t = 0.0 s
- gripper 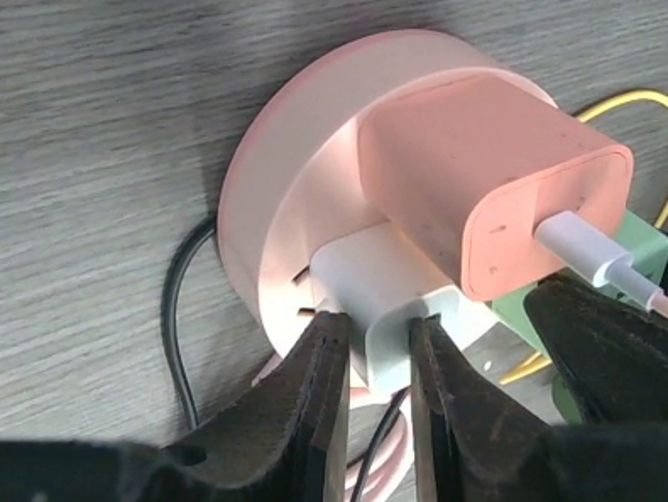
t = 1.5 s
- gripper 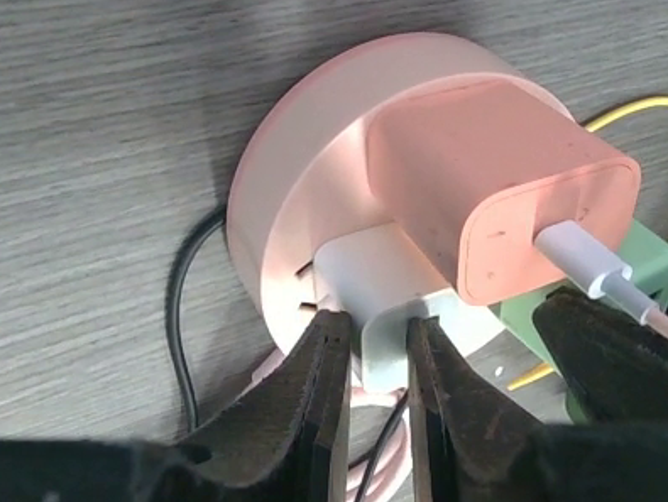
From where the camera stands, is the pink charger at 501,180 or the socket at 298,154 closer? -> the pink charger
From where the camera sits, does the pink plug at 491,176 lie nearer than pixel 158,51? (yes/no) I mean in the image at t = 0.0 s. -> yes
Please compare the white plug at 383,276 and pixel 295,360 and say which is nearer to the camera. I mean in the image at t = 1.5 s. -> pixel 295,360
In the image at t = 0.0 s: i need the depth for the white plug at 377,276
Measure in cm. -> 14.8 cm
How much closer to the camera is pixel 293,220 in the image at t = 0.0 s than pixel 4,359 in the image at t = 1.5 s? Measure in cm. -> 3.0 cm
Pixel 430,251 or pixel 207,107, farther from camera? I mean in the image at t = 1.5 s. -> pixel 207,107
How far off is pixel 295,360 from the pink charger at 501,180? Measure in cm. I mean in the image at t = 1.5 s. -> 4.9 cm
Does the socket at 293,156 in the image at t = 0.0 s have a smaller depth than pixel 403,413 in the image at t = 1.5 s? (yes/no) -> yes
